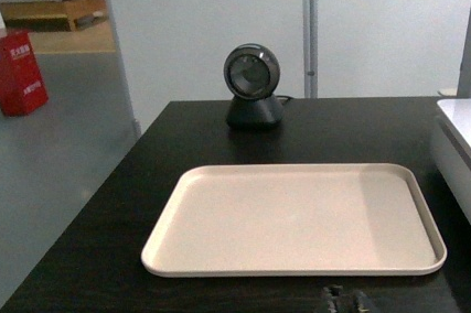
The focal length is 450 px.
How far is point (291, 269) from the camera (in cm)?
42.0
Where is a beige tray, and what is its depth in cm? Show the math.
Position in the image: (232, 218)
Edge pixels: (158, 221), (431, 219)
Apparent span = √((431 − 158)² + (221 − 219)²) = 273 px
Actual span ≈ 29.9 cm
Depth = focal length × actual span ÷ apparent span = 450 × 29.9 ÷ 273 = 49.3 cm
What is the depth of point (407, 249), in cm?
45.2
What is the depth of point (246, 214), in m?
0.523
